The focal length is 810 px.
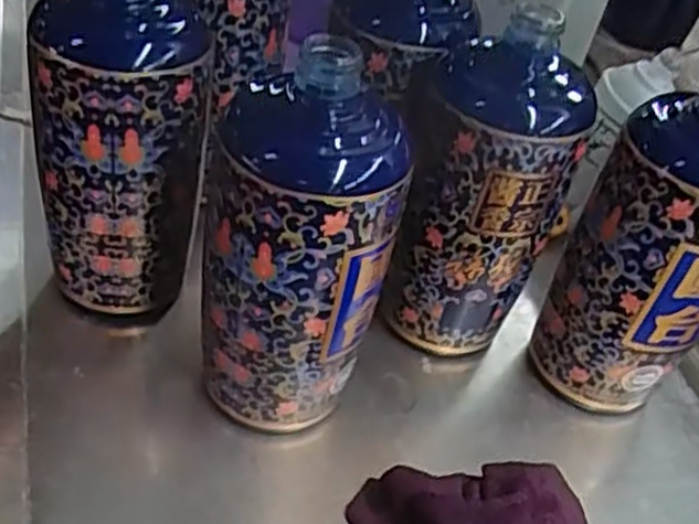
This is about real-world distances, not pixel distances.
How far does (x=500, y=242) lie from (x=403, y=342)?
0.093m

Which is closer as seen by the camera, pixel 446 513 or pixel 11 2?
pixel 446 513

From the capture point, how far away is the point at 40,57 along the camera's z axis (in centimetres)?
35.5

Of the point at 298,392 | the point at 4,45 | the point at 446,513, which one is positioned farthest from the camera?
the point at 4,45

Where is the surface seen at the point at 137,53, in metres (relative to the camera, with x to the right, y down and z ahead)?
(-0.093, -0.091, 0.361)

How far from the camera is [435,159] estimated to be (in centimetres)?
39.8

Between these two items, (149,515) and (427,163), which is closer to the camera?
(149,515)

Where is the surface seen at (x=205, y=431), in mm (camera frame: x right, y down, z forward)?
(-73, 87, 409)

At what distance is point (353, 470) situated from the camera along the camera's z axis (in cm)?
40.1

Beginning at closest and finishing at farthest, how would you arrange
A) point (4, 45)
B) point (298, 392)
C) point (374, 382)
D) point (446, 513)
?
point (446, 513)
point (298, 392)
point (374, 382)
point (4, 45)

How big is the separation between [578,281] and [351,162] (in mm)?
163

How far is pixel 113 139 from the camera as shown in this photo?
14.38 inches

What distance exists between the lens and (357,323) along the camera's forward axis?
1.214 ft

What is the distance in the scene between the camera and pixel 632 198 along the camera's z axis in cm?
38.6

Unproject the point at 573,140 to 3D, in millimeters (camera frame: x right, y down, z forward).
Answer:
(103, -55, 384)

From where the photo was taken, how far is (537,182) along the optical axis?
392mm

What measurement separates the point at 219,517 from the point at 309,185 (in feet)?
0.533

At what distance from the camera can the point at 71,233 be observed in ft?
1.335

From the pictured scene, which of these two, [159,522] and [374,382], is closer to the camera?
[159,522]

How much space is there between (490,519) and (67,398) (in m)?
0.216

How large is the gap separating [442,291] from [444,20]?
0.141 m

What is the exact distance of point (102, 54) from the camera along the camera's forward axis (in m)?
0.361
